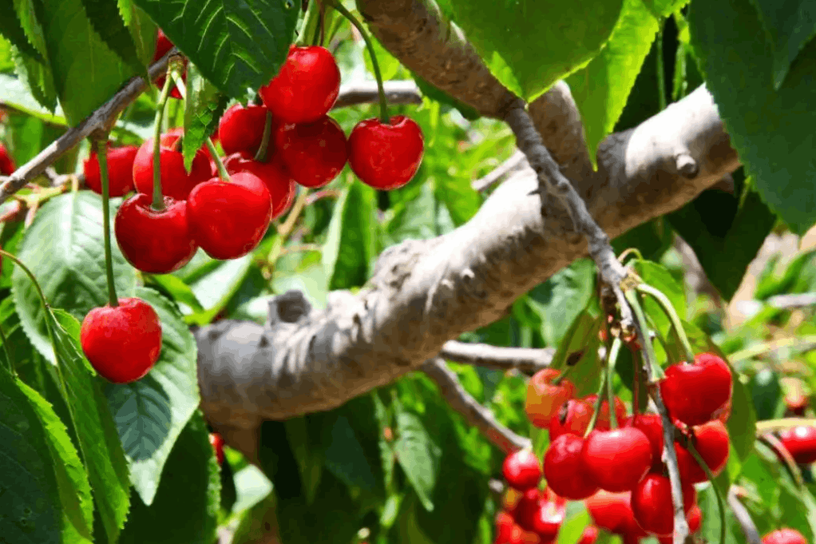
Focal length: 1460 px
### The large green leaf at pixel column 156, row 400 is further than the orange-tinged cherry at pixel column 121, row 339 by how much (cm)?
10.0

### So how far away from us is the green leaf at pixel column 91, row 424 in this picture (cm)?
37.9

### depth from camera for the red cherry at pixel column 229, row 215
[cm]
35.7

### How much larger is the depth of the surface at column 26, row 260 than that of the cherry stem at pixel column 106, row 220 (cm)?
10.9

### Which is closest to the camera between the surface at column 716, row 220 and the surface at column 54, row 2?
surface at column 54, row 2

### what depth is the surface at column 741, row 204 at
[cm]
53.7

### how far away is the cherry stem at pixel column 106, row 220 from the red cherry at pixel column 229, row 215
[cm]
3.4

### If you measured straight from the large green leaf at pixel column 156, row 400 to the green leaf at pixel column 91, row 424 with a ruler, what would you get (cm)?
10.8

